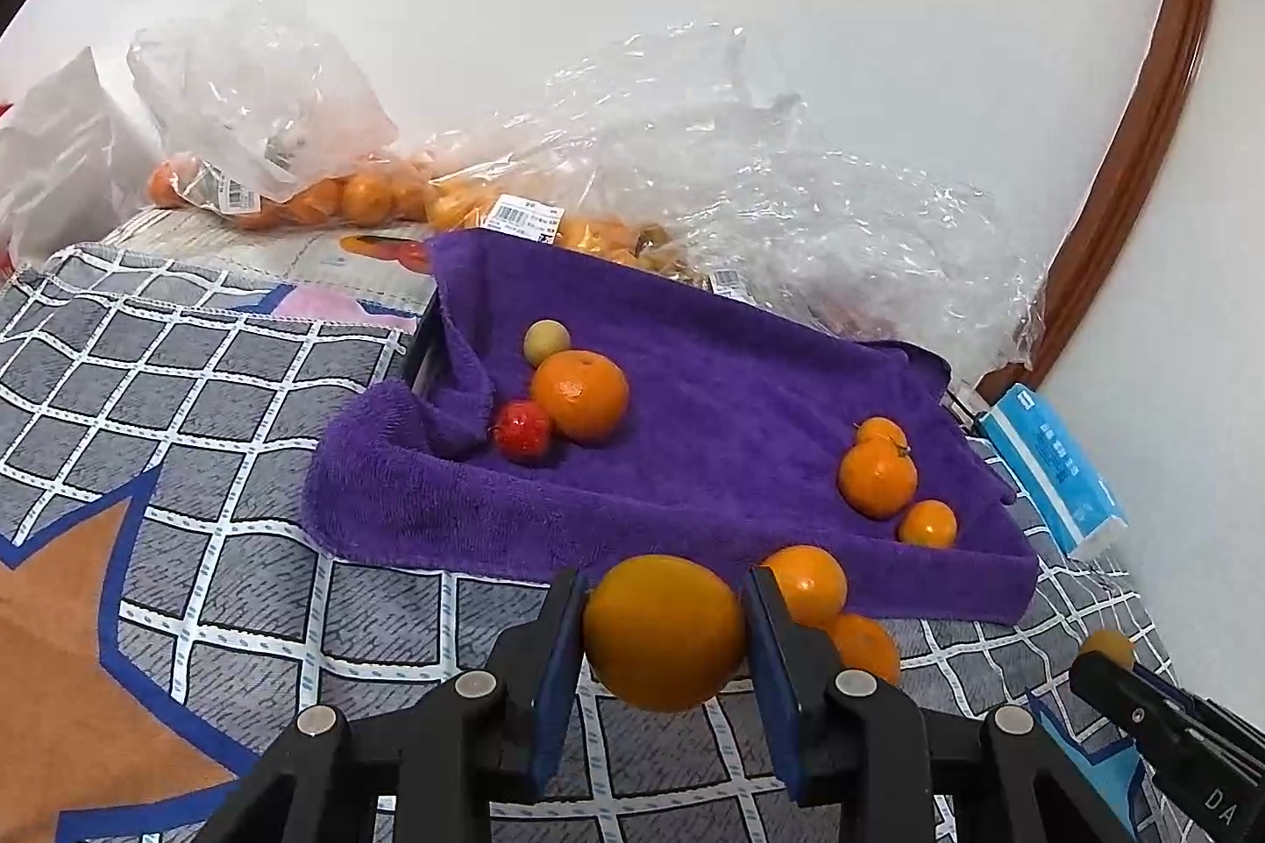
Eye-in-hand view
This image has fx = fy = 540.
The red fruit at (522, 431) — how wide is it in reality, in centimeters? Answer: Probably around 2.3 centimeters.
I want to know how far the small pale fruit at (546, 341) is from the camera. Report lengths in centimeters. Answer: The depth is 24.8 centimeters.
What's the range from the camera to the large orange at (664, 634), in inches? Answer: The large orange at (664, 634) sits about 3.8 inches away.
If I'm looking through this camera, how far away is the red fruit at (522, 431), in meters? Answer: I'd estimate 0.195 meters.
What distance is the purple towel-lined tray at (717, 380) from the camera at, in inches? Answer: 12.6 inches, roughly.
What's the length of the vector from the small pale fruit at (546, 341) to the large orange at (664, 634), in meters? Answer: Close to 0.181 meters.
